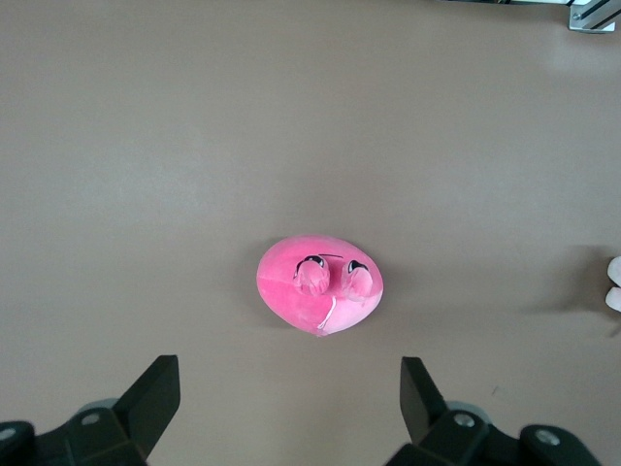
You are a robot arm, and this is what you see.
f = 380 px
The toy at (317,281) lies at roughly 46.2 centimetres from the camera.
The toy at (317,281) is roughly 17.4 centimetres across.
